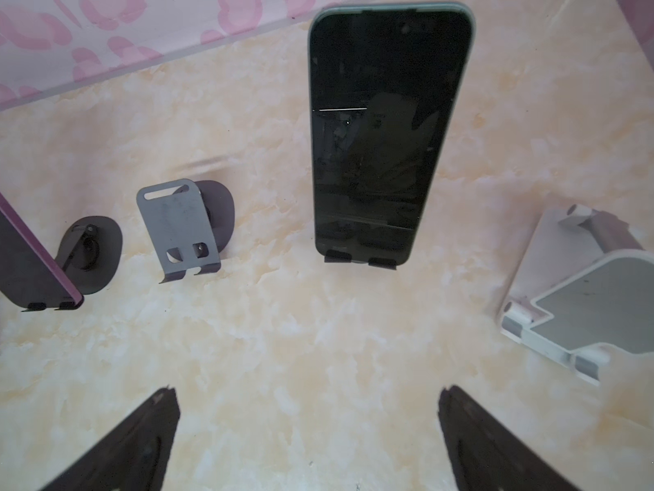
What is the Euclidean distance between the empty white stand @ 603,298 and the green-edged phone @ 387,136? 5.9 inches
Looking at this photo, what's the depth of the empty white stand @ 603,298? 6.6 inches
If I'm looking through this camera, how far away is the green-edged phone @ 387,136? 5.9 inches
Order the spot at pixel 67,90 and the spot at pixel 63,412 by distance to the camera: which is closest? The spot at pixel 63,412
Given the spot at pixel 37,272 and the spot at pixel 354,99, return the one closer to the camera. The spot at pixel 354,99
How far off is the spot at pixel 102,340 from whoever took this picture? 10.3 inches
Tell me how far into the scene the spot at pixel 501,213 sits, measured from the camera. 10.0 inches
